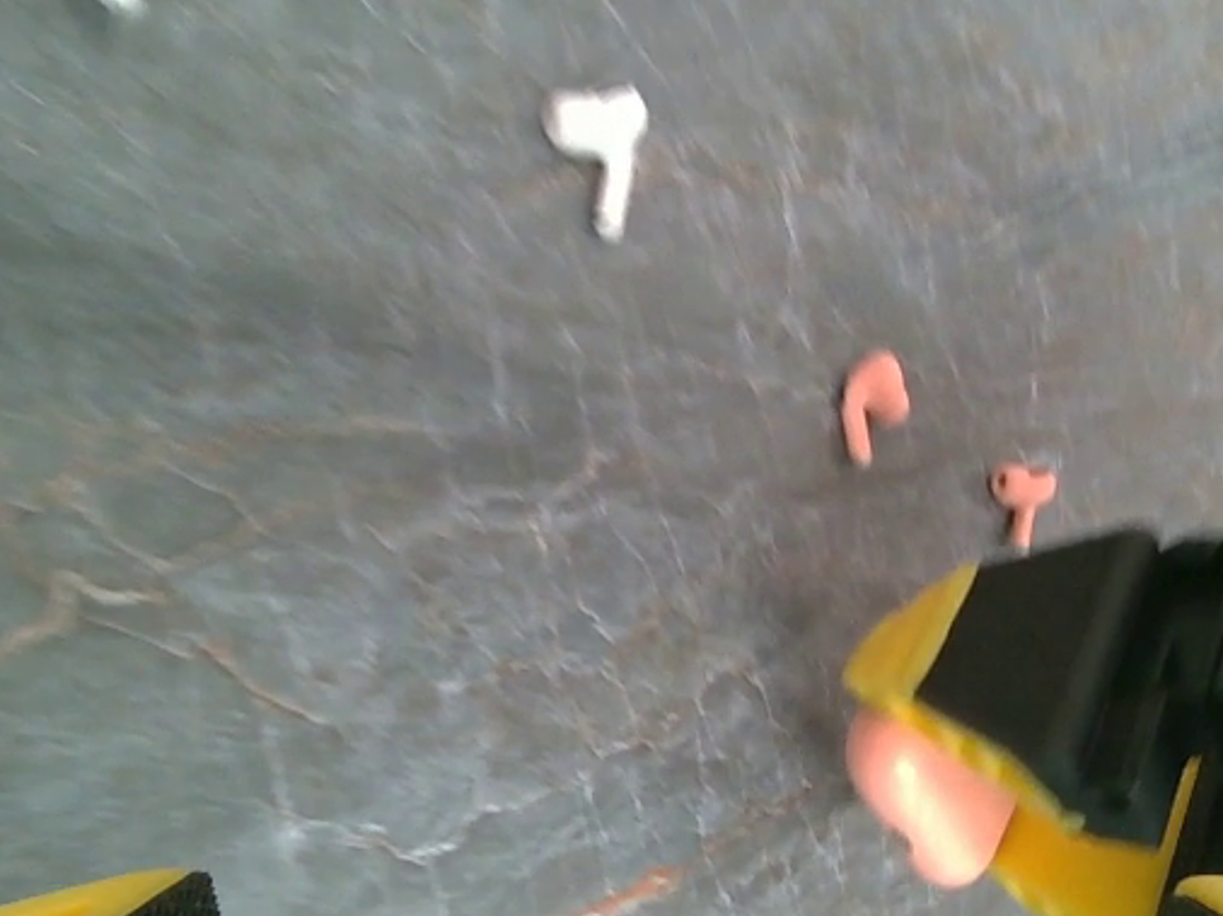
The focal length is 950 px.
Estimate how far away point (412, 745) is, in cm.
18.0
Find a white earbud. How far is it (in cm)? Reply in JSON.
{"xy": [595, 136], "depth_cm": 21.2}
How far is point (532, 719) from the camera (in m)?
0.198
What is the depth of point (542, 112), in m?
0.215
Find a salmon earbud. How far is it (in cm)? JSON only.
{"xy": [873, 409], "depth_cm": 27.7}
